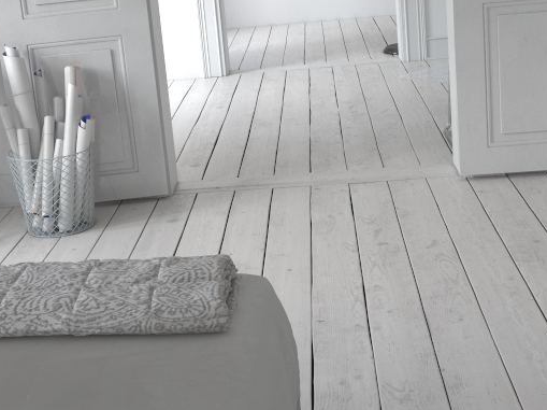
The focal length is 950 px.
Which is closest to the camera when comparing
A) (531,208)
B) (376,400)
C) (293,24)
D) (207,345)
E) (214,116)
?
(207,345)

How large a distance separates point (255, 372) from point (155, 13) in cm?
290

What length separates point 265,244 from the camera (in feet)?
12.3

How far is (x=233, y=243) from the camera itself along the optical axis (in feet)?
12.3

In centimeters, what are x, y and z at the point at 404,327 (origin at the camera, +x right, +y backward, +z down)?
(39, -293, 36)

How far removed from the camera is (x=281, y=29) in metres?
9.53

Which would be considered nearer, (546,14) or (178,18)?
(546,14)

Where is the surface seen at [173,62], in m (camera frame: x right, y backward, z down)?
(-0.77, -7.26, -1.09)

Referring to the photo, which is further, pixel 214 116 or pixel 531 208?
pixel 214 116

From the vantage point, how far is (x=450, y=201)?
401cm

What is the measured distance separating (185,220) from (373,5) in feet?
20.6

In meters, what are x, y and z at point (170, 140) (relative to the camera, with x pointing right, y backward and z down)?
(-0.49, -4.46, -0.30)

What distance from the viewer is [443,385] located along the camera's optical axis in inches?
102

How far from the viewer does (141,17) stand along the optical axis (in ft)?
13.4

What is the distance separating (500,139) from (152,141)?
1.53m

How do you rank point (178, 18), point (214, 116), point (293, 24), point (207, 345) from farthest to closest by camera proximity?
point (293, 24) > point (178, 18) > point (214, 116) > point (207, 345)

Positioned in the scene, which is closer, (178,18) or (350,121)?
(350,121)

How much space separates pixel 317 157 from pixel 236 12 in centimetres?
538

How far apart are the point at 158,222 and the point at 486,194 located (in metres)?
1.38

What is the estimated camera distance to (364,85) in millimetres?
6459

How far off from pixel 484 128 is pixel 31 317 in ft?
9.37

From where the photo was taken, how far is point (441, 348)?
2.79 meters

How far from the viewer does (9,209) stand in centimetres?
440
